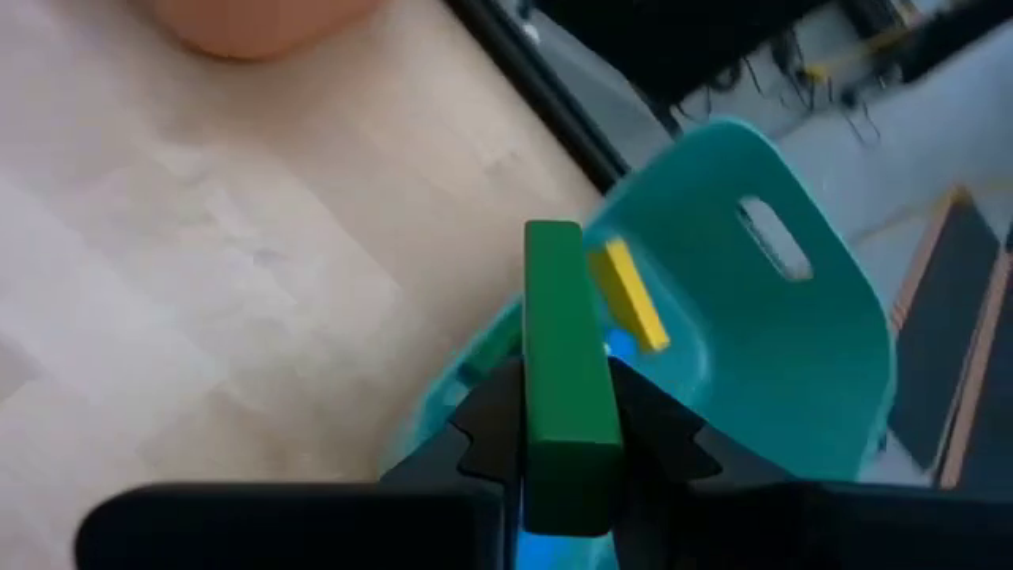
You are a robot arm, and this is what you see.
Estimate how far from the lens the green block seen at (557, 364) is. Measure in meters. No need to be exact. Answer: 0.09m, roughly.
